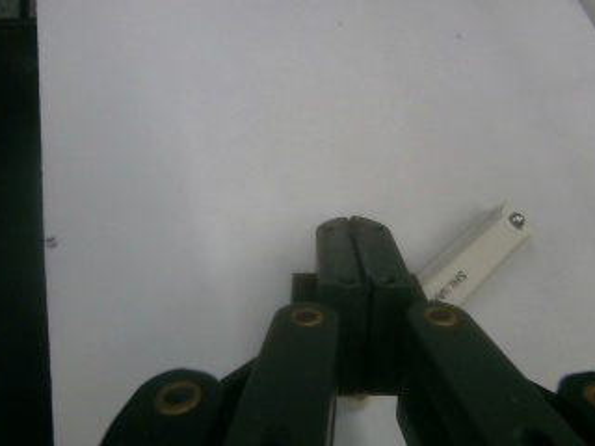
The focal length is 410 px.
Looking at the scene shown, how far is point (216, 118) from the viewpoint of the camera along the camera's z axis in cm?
12.8

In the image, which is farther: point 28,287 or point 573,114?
point 573,114

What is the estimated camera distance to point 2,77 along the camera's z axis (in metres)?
0.129

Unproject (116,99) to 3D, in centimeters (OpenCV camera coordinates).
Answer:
(-5.7, -3.9, 12.8)

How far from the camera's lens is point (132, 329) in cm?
10.6

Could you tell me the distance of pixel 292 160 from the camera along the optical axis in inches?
4.92

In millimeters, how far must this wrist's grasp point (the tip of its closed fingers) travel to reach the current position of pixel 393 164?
34

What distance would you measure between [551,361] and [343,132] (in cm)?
9.0

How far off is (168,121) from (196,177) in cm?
2.1

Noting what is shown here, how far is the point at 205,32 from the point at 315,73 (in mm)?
40

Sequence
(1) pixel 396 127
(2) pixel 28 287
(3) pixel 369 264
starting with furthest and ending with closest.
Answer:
1. (1) pixel 396 127
2. (2) pixel 28 287
3. (3) pixel 369 264

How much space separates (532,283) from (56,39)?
16.9 cm

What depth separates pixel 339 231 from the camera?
0.094 meters

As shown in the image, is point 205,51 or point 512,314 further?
point 205,51

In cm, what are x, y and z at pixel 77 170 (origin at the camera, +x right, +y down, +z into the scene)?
(-6.4, -1.5, 12.0)

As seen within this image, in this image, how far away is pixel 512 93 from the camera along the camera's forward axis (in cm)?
14.0

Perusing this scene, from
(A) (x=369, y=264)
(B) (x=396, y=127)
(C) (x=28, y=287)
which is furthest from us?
(B) (x=396, y=127)

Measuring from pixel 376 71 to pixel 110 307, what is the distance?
0.365ft

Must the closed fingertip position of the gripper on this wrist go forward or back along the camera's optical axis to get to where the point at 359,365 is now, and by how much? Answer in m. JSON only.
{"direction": "back", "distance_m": 0.039}

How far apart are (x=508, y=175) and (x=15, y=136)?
0.502 ft

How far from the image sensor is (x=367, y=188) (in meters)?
0.124

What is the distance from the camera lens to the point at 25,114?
125 mm

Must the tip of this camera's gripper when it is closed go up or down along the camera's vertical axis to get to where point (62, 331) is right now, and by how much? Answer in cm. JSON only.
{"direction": "down", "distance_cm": 2.1}

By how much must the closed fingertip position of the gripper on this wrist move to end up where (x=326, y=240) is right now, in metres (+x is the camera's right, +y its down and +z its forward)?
(-0.006, -0.003, -0.022)

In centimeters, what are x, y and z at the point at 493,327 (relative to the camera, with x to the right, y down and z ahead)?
(5.6, 3.0, 11.2)

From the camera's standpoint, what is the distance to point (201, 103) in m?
0.130
